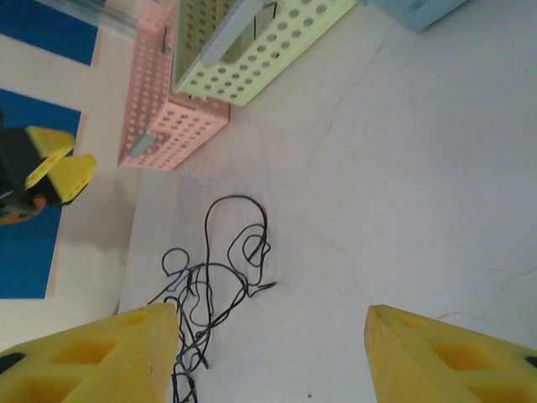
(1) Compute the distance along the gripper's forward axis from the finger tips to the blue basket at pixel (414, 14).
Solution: 14.8 cm
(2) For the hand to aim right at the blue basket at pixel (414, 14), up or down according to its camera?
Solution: up
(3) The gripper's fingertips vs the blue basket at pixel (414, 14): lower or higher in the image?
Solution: lower
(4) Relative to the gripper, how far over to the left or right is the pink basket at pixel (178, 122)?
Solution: left by 11.0 cm
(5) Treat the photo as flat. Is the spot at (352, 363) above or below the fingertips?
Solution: below
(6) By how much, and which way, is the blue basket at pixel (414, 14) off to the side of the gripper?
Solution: right by 8.2 cm
